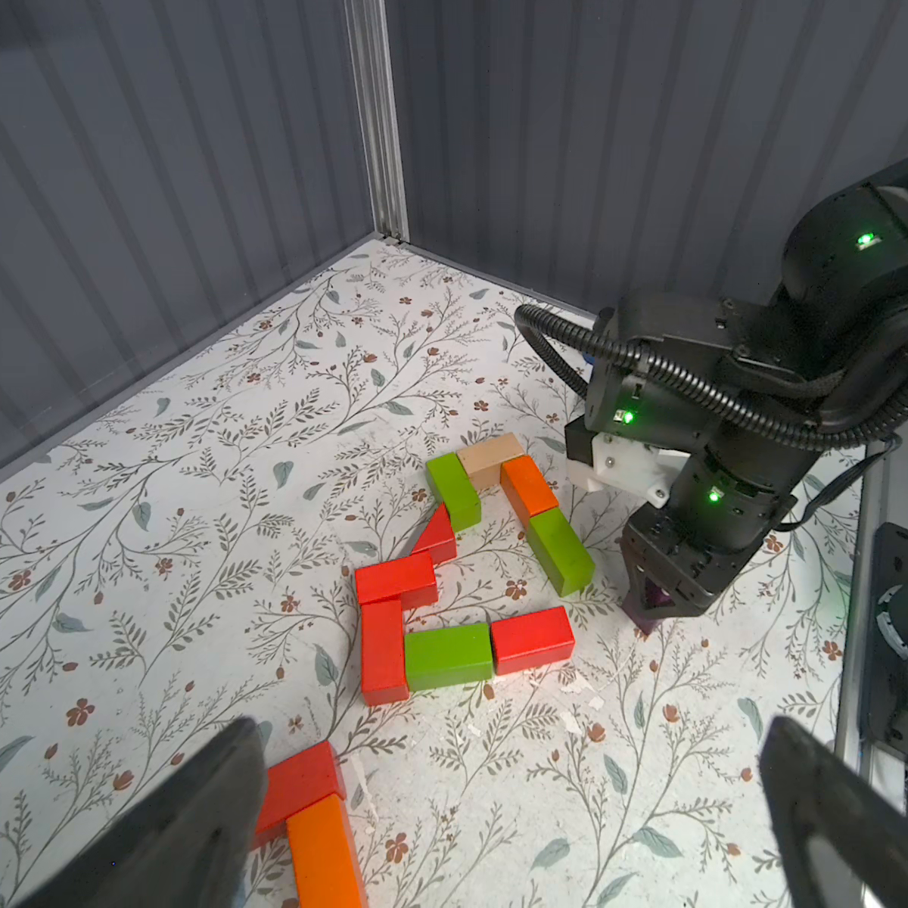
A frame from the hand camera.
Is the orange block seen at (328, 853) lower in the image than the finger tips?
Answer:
yes
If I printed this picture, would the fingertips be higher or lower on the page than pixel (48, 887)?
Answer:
higher
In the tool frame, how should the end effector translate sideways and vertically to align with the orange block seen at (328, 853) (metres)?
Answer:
left 0.101 metres and down 0.225 metres
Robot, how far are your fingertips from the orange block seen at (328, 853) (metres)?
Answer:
0.265 metres
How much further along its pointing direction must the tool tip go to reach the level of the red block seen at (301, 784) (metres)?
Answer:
0.125 metres
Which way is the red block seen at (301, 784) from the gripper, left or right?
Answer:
left
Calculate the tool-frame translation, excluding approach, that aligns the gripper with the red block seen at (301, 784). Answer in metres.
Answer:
left 0.124 metres and down 0.213 metres
